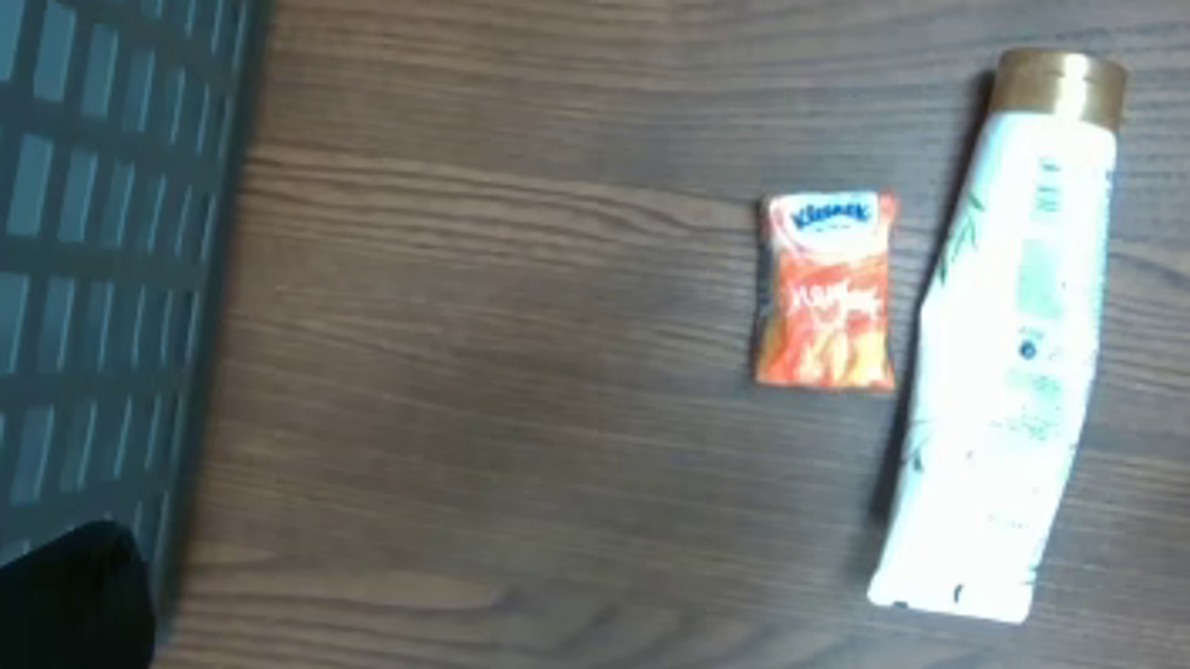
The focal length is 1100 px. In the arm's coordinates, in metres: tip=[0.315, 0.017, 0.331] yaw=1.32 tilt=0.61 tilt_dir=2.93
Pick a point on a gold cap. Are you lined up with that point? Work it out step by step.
Gold cap: pixel (1053, 82)
Where the gripper would land if lowered straight down: (724, 416)
Offset right in the picture ≈ 0.122 m
Offset up in the picture ≈ 0.126 m
Picture right, in the arm's axes = (cos(yaw), sin(yaw)) = (cos(1.32), sin(1.32)) = (0.248, 0.969)
Picture up, in the arm's axes = (-sin(yaw), cos(yaw)) = (-0.969, 0.248)
Move = offset right · picture right + offset up · picture up = 0.122 · (0.248, 0.969) + 0.126 · (-0.969, 0.248) = (-0.092, 0.149) m
Goal = tip + move = (0.315, 0.017) + (-0.092, 0.149) = (0.223, 0.166) m
Distance to move = √((-0.092)² + 0.149²) = 0.175 m
Lined up (within 0.02 m)? 0.175 ≥ 0.02, so no
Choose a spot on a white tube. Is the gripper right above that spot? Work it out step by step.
White tube: pixel (1010, 331)
Where the gripper would land if lowered straight down: (724, 416)
Offset right in the picture ≈ 0.103 m
Offset up in the picture ≈ 0.034 m
Picture right, in the arm's axes = (cos(yaw), sin(yaw)) = (cos(1.32), sin(1.32)) = (0.248, 0.969)
Picture up, in the arm's axes = (-sin(yaw), cos(yaw)) = (-0.969, 0.248)
Move = offset right · picture right + offset up · picture up = 0.103 · (0.248, 0.969) + 0.034 · (-0.969, 0.248) = (-0.007, 0.108) m
Goal = tip + move = (0.315, 0.017) + (-0.007, 0.108) = (0.308, 0.125) m
Distance to move = √((-0.007)² + 0.108²) = 0.108 m
Lined up (within 0.02 m)? 0.108 ≥ 0.02, so no
